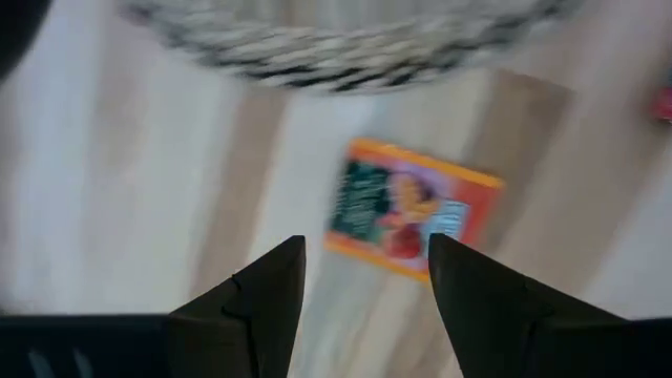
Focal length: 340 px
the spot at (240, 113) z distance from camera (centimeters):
19.3
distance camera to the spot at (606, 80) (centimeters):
14.6
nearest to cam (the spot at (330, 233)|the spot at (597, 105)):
spot at (597, 105)
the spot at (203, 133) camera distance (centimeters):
20.2
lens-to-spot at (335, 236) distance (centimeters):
19.4
